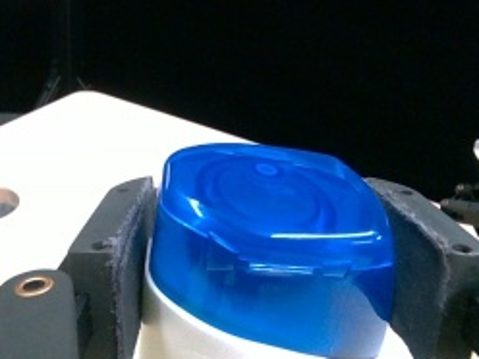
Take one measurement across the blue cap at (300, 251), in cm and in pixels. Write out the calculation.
Physical size ≈ 4.6 cm
Endpoints: (154, 230), (393, 265)
Apparent size = √((393 − 154)² + (265 − 230)²) = 242 px
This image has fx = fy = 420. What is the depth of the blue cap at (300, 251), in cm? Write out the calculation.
Depth = focal length × physical size / apparent size = 420 × 4.6 / 242 = 8.0 cm
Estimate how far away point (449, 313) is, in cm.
7.4
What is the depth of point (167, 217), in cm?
8.0
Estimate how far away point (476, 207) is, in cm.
34.8
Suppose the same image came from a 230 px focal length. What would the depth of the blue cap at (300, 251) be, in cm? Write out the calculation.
Depth = focal length × physical size / apparent size = 230 × 4.6 / 242 = 4.4 cm
